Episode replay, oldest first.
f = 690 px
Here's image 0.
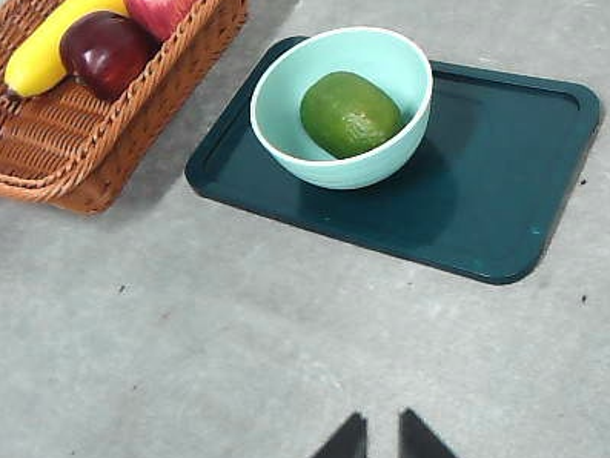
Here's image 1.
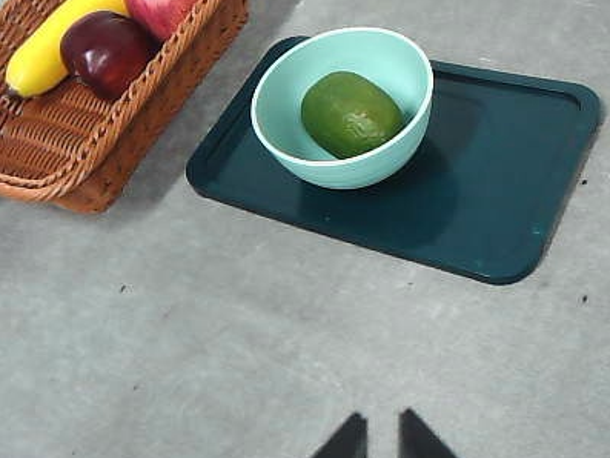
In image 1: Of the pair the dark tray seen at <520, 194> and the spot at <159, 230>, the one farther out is the spot at <159, 230>.
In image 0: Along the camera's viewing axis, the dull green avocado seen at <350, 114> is 44.3 centimetres out.
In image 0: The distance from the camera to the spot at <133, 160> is 54.1 centimetres.
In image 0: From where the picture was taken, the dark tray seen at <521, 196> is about 43.2 centimetres away.
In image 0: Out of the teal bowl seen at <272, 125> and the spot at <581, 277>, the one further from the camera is the teal bowl seen at <272, 125>.
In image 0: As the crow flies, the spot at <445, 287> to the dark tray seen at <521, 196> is 7.9 centimetres.
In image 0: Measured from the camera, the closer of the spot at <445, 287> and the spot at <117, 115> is the spot at <445, 287>.
